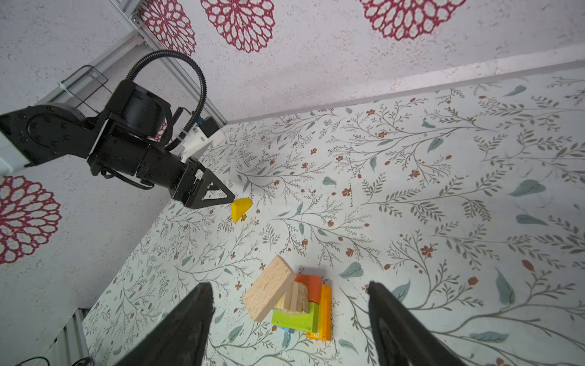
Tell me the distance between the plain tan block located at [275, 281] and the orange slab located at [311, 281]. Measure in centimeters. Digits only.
7.6
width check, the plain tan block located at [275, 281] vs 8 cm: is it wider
No
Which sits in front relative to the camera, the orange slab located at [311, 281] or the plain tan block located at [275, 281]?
plain tan block
